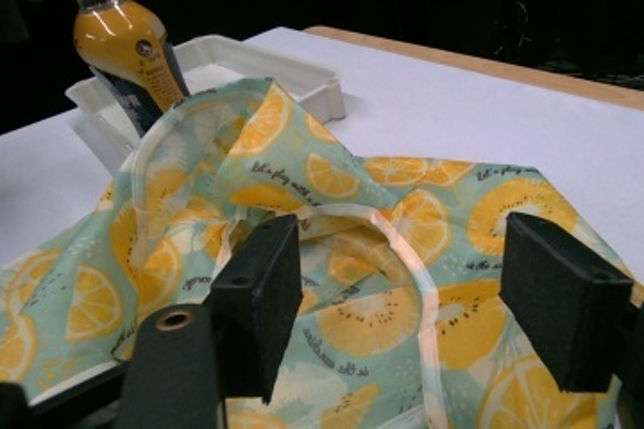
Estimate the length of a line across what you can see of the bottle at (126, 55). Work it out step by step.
True span: about 6.2 cm
Endpoints: (97, 77), (163, 27)
Span in pixels = sqrt((163 - 97)^2 + (77 - 27)^2) = 83 px
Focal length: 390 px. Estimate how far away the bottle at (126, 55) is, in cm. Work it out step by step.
Distance = focal length * true span / span in pixels = 390 * 6.2 / 83 = 29.1 cm
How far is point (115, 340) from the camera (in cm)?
14.5
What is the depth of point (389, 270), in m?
0.218
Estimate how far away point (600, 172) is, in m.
0.277
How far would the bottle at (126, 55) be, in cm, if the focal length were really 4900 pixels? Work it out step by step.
Distance = focal length * true span / span in pixels = 4900 * 6.2 / 83 = 366.0 cm
